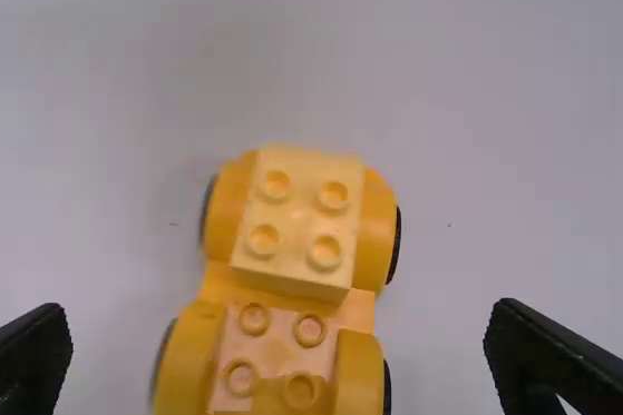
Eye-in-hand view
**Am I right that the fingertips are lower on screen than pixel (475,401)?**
No.

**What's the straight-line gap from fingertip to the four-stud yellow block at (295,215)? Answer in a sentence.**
The straight-line distance between the gripper tips and the four-stud yellow block at (295,215) is 1.3 inches.

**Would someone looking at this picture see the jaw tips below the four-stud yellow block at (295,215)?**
Yes.

